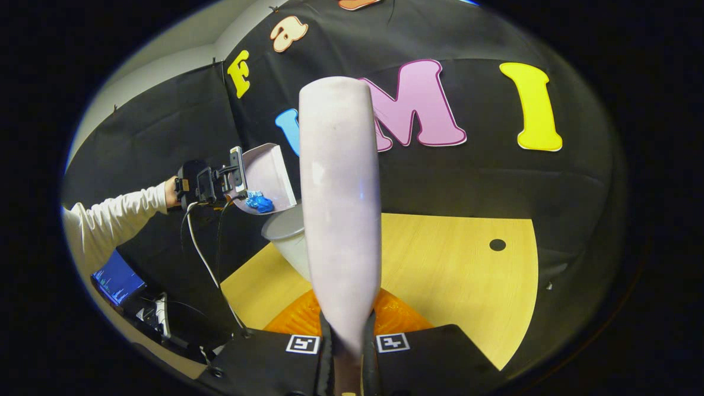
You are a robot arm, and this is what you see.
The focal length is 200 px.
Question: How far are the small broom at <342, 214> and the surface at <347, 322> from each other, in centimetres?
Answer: 6.7 centimetres

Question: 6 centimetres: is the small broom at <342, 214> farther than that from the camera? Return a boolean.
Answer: true

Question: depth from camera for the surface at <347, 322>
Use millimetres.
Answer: 82 millimetres

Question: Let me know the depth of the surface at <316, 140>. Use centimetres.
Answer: 8.5 centimetres

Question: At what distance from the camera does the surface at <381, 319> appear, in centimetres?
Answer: 8.2 centimetres

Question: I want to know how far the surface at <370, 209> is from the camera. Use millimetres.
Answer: 89 millimetres

